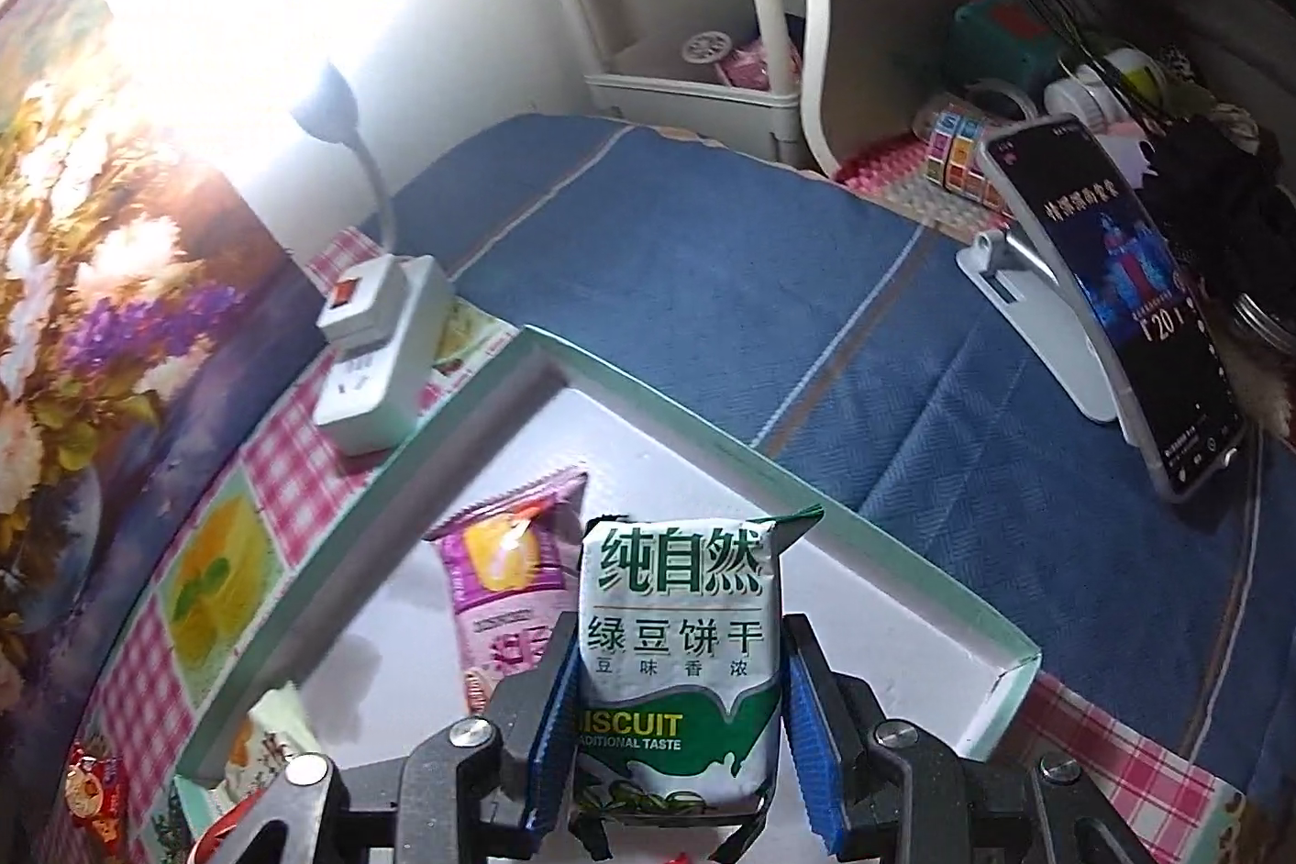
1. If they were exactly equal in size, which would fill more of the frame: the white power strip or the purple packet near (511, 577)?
The purple packet
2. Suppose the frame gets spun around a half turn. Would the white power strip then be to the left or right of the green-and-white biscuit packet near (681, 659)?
Right
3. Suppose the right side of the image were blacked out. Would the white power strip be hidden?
No
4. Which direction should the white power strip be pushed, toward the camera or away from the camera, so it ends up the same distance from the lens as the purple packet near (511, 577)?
Toward the camera
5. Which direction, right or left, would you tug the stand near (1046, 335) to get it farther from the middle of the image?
Right
